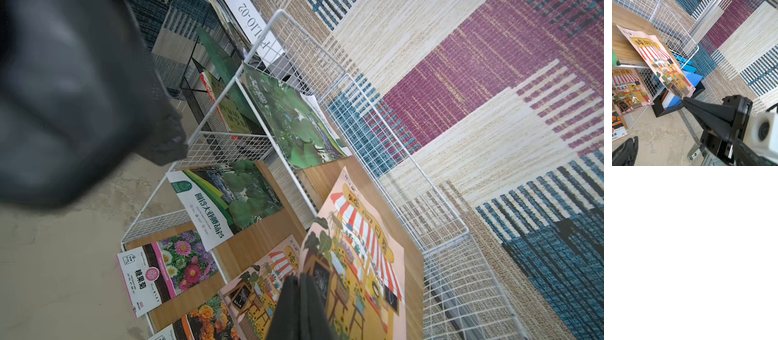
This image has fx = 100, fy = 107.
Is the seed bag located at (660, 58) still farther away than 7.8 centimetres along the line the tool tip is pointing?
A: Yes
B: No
A

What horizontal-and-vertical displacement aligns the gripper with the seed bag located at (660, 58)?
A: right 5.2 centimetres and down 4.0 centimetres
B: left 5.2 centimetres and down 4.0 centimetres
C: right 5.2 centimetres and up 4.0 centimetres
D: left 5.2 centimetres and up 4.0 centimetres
D

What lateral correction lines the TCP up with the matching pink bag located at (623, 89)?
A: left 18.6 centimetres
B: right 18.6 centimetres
A

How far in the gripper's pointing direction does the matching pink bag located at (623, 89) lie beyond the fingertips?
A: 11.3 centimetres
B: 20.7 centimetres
B

